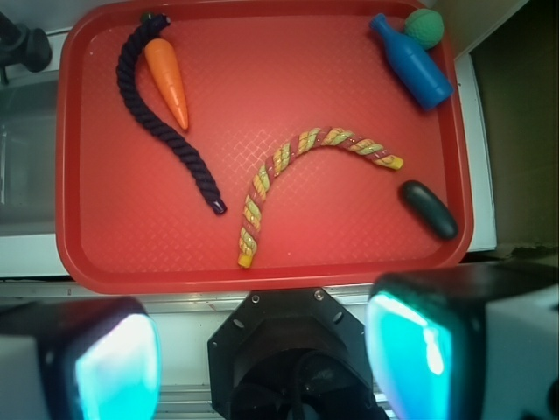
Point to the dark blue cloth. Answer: I can't answer that: there isn't a dark blue cloth in the photo.
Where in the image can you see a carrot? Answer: (167,80)
